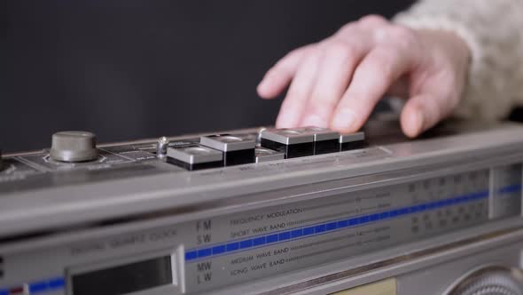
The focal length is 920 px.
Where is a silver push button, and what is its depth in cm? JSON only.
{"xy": [232, 147], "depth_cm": 35.5}
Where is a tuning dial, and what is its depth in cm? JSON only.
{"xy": [74, 147], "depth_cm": 34.7}
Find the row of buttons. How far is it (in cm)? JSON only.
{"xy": [258, 147], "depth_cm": 38.2}
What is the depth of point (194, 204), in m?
0.33
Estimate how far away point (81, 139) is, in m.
0.35
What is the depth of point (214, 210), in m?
0.33
